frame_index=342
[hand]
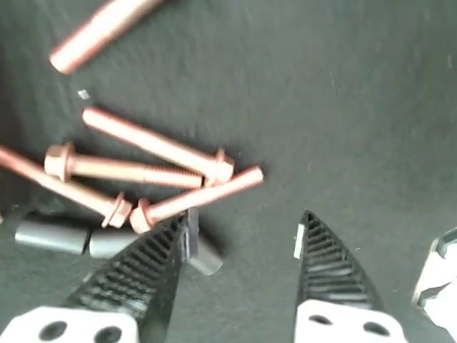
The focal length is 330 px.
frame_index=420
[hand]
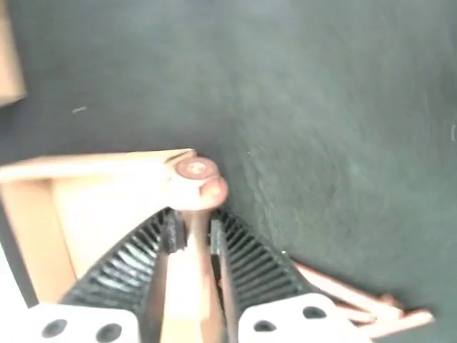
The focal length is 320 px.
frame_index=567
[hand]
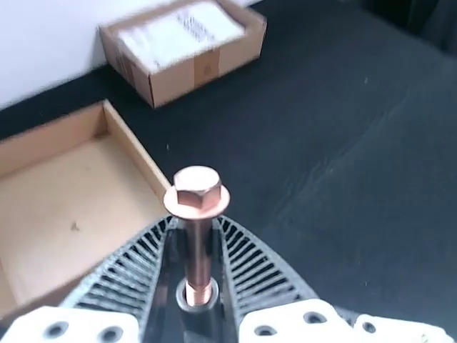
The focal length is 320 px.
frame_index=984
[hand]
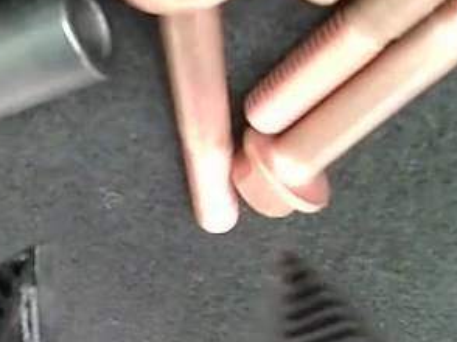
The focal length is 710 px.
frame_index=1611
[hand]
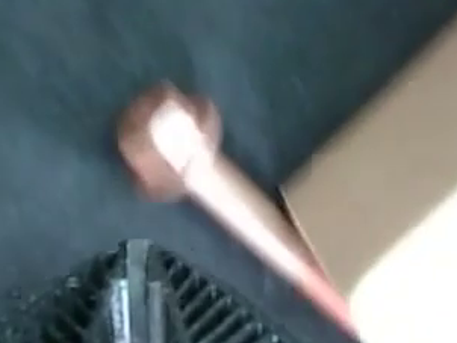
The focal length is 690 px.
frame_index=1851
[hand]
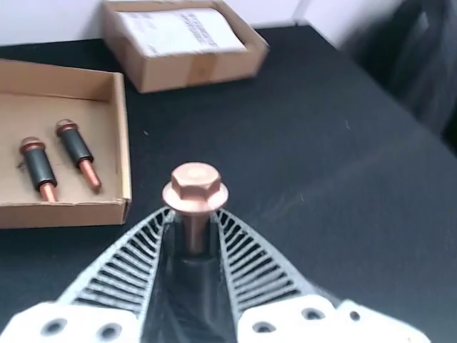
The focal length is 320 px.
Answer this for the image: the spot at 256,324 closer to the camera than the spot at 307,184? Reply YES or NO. YES
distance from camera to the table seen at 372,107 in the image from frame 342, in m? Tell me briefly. Depth: 0.162 m.
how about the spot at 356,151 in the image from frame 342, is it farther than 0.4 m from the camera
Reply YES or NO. NO
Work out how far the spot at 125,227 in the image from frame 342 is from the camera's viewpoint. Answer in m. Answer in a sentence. It's 0.192 m away.
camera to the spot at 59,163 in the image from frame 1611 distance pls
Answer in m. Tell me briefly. Close to 0.135 m.
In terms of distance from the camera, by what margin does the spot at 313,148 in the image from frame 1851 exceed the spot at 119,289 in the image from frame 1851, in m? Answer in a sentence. My estimate is 0.302 m.
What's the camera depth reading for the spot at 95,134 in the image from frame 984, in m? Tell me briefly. Maybe 0.145 m.
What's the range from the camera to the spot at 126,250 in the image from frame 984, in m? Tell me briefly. Maybe 0.175 m.
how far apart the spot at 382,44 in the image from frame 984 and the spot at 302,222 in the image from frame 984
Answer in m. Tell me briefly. Somewhere around 0.058 m.
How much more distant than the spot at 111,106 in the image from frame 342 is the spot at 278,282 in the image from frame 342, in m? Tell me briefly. 0.067 m behind.
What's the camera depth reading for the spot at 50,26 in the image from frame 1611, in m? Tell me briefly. 0.125 m or so.
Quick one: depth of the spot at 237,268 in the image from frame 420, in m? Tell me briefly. 0.097 m from the camera.
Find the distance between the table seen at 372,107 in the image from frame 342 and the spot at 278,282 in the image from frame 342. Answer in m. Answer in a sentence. The distance is about 0.126 m.
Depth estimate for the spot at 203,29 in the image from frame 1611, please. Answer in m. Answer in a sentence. I'd say 0.130 m.
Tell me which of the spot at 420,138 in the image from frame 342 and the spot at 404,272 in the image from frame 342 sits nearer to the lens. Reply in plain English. Going with the spot at 420,138 in the image from frame 342.
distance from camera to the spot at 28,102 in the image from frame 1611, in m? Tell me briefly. About 0.130 m.
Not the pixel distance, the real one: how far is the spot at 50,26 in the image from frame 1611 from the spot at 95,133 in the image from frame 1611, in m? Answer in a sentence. I get 0.022 m.
